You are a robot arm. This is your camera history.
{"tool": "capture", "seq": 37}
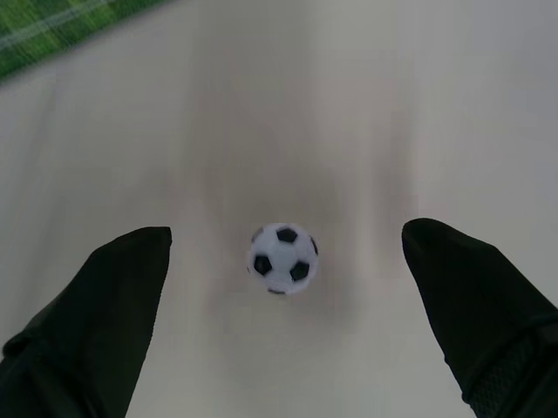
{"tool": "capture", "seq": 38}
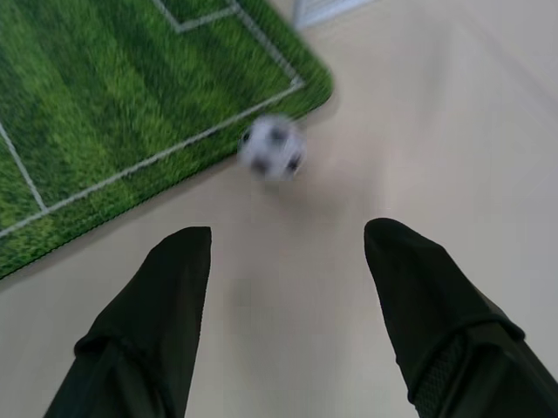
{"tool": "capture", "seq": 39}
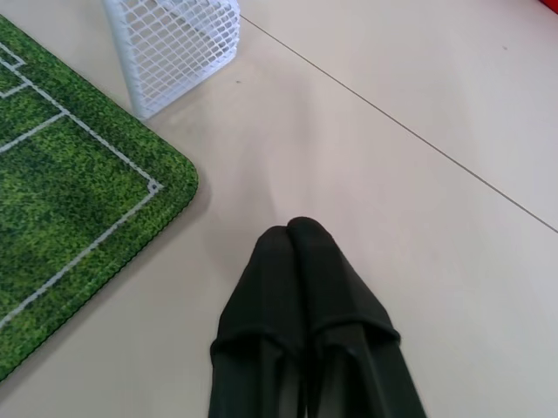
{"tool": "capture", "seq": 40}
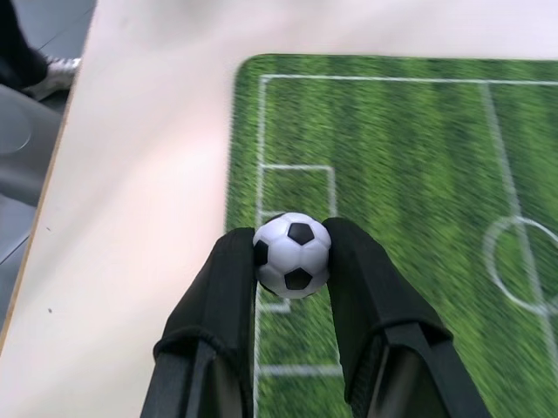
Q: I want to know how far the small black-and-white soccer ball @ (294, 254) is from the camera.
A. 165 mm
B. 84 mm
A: B
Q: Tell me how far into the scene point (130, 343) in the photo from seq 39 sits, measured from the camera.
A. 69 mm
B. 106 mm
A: B
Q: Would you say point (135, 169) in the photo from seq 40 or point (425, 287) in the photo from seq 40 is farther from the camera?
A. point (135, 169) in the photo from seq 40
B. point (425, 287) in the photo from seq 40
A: A
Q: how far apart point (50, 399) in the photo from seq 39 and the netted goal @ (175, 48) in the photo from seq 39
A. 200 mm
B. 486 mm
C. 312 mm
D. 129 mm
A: D
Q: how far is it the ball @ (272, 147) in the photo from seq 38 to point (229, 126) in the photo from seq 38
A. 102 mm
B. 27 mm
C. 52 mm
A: B
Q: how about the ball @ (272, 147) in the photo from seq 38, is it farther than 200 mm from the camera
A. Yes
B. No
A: B
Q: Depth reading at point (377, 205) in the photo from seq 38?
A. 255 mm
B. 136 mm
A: B
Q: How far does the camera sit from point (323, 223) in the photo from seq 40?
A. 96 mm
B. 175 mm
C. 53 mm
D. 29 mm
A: A
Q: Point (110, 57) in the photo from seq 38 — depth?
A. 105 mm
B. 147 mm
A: B
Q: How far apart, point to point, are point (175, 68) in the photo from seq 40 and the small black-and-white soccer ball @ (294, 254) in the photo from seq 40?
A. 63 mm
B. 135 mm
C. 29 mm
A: B
